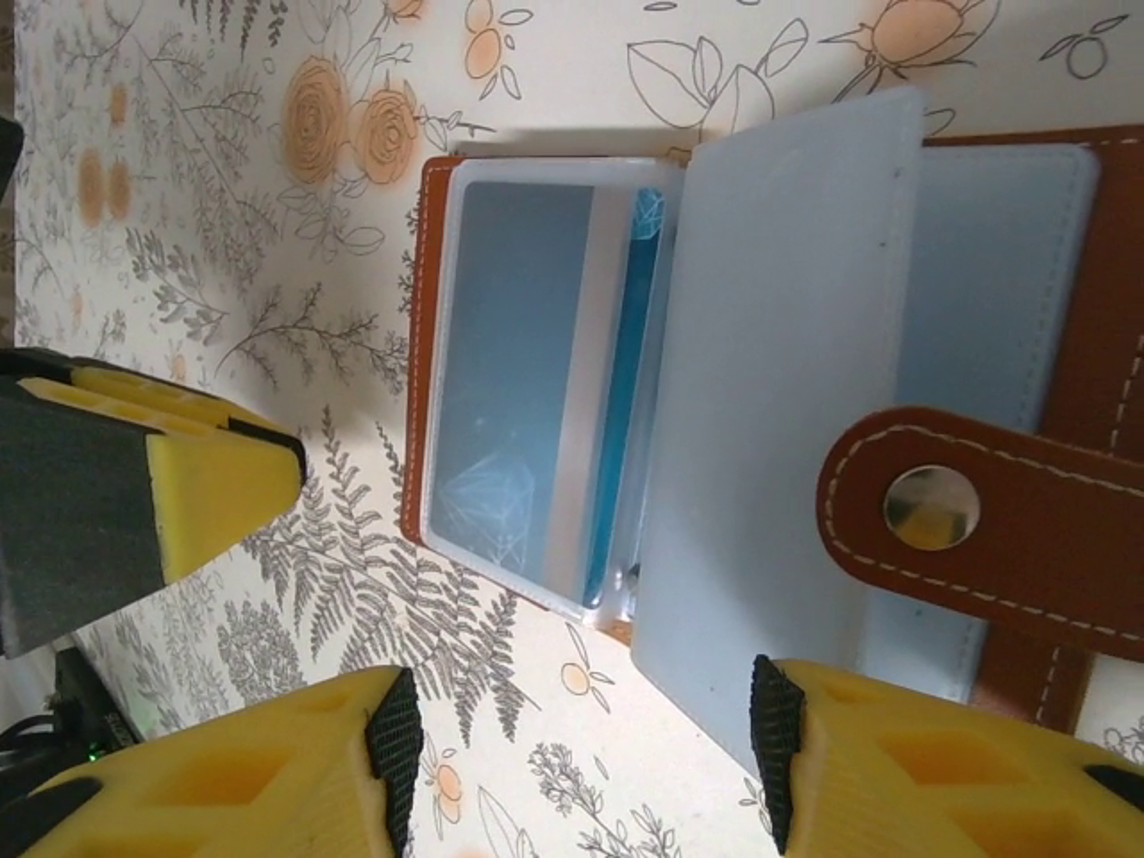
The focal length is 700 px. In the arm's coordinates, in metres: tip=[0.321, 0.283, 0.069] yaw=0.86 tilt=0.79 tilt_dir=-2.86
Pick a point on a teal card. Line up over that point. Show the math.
Teal card: at (624, 412)
Spot straight below the gripper: (696, 637)
Error right in the image ≈ -0.023 m
Error up in the image ≈ 0.038 m
Image right, in the arm's axes = (cos(yaw), sin(yaw)) = (cos(0.86), sin(0.86)) = (0.652, 0.758)
Image up, in the arm's axes = (-sin(yaw), cos(yaw)) = (-0.758, 0.652)
Move = error right * image right + error up * image up = -0.023 * (0.652, 0.758) + 0.038 * (-0.758, 0.652) = (-0.044, 0.007) m
Target = tip + move = (0.321, 0.283) + (-0.044, 0.007) = (0.277, 0.290) m
Distance to move = sqrt((-0.044)^2 + 0.007^2) = 0.045 m
Lined up before the move (within 0.02 m)? 0.045 >= 0.02, so no
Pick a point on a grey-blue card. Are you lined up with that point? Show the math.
Grey-blue card: at (510, 385)
Spot straight below the gripper: (696, 637)
Error right in the image ≈ -0.053 m
Error up in the image ≈ 0.044 m
Image right, in the arm's axes = (cos(yaw), sin(yaw)) = (cos(0.86), sin(0.86)) = (0.652, 0.758)
Image up, in the arm's axes = (-sin(yaw), cos(yaw)) = (-0.758, 0.652)
Move = error right * image right + error up * image up = -0.053 * (0.652, 0.758) + 0.044 * (-0.758, 0.652) = (-0.068, -0.011) m
Target = tip + move = (0.321, 0.283) + (-0.068, -0.011) = (0.253, 0.272) m
Distance to move = sqrt((-0.068)^2 + (-0.011)^2) = 0.069 m
Lined up (within 0.02 m)? 0.069 >= 0.02, so no
